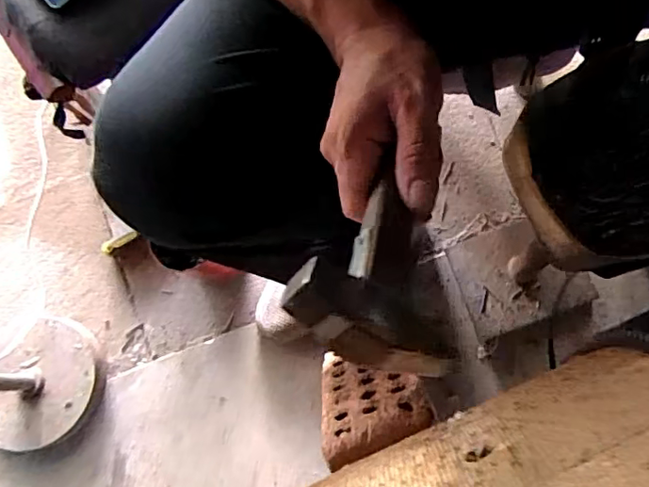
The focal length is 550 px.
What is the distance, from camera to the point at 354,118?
0.313m

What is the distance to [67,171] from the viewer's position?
2.943 feet

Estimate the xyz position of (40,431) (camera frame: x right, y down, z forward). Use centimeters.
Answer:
(-36.3, 24.4, 80.5)

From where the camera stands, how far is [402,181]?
0.998ft

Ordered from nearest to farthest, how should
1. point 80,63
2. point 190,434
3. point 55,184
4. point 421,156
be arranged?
point 421,156, point 80,63, point 190,434, point 55,184

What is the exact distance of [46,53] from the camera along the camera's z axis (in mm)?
627

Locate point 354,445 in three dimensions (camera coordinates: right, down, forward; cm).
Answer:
(3.2, 18.6, 52.4)

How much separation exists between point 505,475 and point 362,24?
0.883 feet

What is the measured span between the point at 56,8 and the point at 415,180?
1.660 feet

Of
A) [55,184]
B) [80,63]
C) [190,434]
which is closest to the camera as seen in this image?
[80,63]

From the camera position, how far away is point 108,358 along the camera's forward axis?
83.4cm

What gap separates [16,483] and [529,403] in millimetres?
761

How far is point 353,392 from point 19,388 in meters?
0.478

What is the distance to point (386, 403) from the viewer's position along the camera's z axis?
0.541 m

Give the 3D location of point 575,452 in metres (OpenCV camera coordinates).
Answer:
(0.116, 0.096, 0.245)

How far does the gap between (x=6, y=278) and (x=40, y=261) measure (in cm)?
4.9

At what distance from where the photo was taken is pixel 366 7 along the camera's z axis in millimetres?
341

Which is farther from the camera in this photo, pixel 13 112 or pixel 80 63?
pixel 13 112

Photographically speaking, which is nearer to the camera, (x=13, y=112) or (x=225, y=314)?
(x=225, y=314)

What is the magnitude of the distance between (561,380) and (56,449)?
72.7cm

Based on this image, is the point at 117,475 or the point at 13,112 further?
the point at 13,112

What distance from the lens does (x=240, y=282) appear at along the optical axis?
2.740ft

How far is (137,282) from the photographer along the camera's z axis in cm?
84.7
